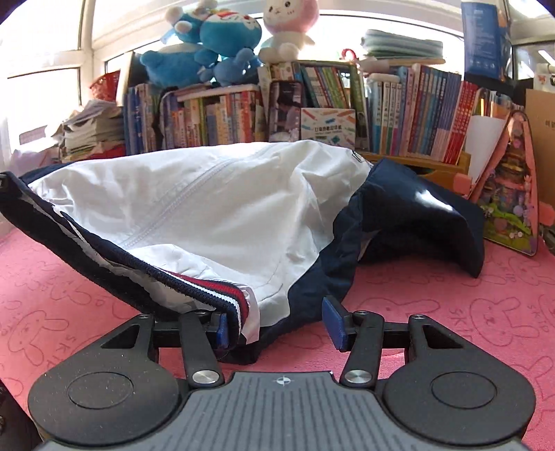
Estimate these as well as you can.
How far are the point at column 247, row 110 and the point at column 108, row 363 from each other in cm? 56.2 cm.
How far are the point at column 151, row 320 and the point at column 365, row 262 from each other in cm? 28.2 cm.
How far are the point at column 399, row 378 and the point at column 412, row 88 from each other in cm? 59.6 cm.
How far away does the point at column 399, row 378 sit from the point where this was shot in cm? 5.3 cm.
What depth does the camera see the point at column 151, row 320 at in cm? 8.3 cm.
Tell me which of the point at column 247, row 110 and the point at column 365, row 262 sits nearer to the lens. The point at column 365, row 262.
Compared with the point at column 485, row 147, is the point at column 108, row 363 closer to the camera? Yes.
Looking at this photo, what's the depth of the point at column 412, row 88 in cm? 45.0 cm.
